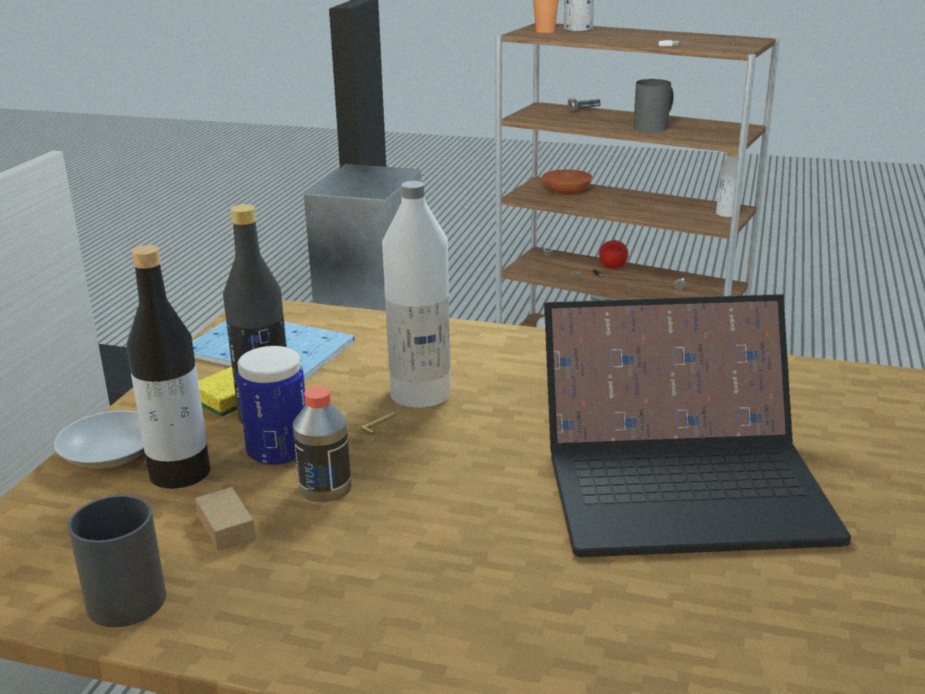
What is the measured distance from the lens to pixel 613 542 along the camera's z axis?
1.172m

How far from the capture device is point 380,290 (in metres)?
3.205

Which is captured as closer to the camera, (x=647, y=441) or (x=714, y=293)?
(x=647, y=441)

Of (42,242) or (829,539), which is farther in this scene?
(42,242)

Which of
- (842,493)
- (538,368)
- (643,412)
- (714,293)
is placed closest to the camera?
(842,493)

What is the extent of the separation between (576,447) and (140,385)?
0.544 metres

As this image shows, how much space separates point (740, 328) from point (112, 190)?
4.272 meters

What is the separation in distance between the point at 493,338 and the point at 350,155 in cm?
215.9

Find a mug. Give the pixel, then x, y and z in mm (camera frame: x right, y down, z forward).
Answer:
(119, 563), at (-341, 215, 1044)

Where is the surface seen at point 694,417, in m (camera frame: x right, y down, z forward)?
(0.299, 0.091, 1.356)

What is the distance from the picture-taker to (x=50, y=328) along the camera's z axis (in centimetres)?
186.3

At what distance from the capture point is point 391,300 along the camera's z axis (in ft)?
4.668

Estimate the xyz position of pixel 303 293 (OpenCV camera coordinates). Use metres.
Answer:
(-0.588, -0.198, 3.882)

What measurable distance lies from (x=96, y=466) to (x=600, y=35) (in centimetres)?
176.0

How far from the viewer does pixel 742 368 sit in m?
1.363

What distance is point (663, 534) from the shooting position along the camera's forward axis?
1.183m

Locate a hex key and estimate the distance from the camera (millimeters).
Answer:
[375, 422], 1435 millimeters

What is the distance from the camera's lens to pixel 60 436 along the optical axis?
1.368 m

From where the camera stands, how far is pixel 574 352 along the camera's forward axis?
135.8cm
